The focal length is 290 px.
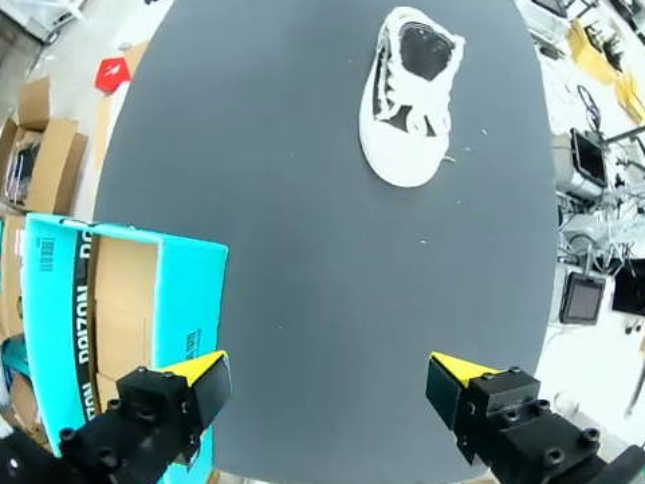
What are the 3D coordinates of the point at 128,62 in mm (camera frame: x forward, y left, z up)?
(679, 695, 654)

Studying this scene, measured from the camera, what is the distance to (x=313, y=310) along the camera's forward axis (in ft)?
1.04

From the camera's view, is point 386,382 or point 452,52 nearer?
point 452,52

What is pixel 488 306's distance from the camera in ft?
1.04

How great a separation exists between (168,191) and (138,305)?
0.513 feet

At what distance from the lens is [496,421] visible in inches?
2.14

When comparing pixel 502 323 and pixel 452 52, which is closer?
pixel 452 52

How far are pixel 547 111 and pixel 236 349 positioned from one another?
598 mm

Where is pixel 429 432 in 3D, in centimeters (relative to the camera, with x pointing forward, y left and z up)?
(31.0, -14.9, -26.4)

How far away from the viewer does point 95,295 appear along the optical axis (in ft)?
1.03

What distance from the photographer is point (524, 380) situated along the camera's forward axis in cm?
6.2

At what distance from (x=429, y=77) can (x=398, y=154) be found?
9.2cm

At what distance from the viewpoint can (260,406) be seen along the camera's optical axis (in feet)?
1.03

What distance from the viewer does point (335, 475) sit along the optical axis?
308 millimetres

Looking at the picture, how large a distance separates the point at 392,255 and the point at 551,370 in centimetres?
157.0

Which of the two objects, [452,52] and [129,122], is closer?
[452,52]

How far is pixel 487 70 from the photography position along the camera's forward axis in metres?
0.33

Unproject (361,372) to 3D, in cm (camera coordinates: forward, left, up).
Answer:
(31.4, -4.6, -15.6)

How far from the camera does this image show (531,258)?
1.042ft

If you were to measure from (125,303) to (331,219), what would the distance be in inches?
11.90

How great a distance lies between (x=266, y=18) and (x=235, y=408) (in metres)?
0.57
